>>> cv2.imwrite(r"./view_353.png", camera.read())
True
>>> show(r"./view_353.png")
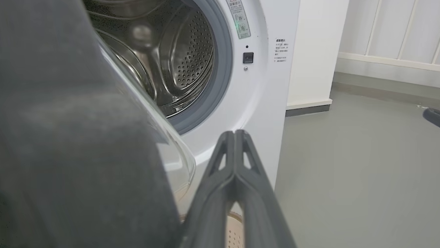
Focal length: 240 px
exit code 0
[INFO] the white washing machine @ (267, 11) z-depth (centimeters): 44.7
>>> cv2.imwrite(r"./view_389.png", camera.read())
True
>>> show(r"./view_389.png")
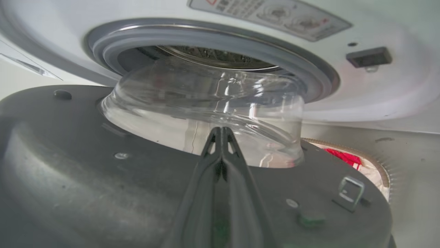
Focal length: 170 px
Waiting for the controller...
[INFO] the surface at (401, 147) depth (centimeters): 41.8
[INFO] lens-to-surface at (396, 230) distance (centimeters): 40.1
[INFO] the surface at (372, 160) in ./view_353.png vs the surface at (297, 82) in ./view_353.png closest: surface at (372, 160) in ./view_353.png
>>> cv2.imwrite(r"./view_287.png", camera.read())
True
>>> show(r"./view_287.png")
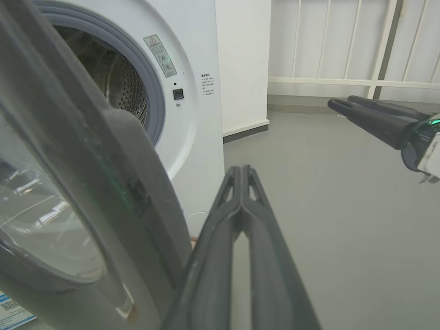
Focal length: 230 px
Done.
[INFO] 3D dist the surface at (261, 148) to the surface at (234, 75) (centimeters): 41.2
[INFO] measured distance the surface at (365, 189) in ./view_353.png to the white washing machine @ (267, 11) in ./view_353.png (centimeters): 69.9
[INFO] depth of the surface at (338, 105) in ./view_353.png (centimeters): 138.6
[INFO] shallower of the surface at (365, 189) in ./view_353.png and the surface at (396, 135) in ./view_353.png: surface at (365, 189) in ./view_353.png
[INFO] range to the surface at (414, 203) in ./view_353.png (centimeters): 73.0
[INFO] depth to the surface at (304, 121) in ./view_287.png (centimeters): 149.3
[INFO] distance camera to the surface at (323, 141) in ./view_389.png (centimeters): 46.3
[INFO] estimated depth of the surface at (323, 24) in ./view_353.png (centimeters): 112.7
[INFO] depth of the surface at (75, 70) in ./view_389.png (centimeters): 26.1
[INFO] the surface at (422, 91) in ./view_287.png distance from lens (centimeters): 130.2
